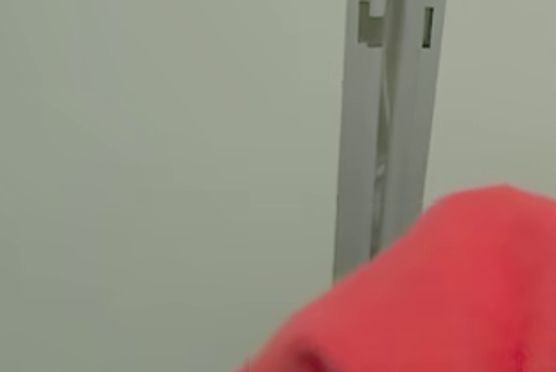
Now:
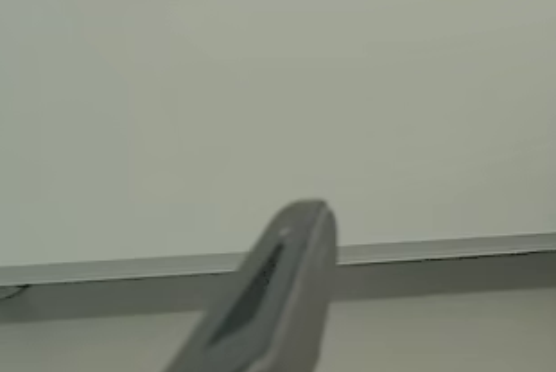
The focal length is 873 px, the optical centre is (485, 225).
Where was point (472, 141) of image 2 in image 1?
[184, 356]
